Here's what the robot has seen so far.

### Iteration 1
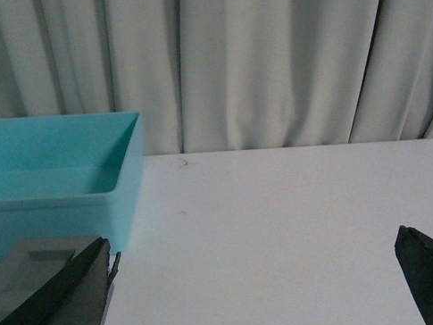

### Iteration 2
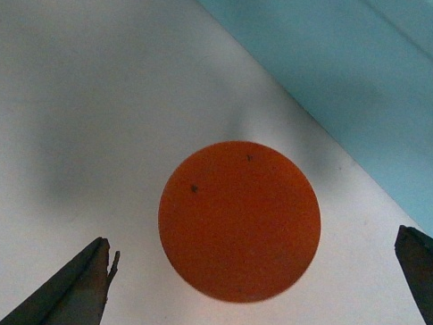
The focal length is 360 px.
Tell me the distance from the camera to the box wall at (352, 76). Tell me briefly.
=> 0.145 m, roughly.
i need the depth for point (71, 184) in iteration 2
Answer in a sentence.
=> The camera is 0.176 m from point (71, 184) in iteration 2.
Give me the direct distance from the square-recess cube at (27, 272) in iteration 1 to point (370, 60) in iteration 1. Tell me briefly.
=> Somewhere around 0.583 m.
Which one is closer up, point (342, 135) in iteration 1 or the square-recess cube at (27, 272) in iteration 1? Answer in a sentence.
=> The square-recess cube at (27, 272) in iteration 1 is in front.
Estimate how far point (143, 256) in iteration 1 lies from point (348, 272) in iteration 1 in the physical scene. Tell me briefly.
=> Looks like 0.253 m.
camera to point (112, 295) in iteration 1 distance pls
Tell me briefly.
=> Around 0.402 m.
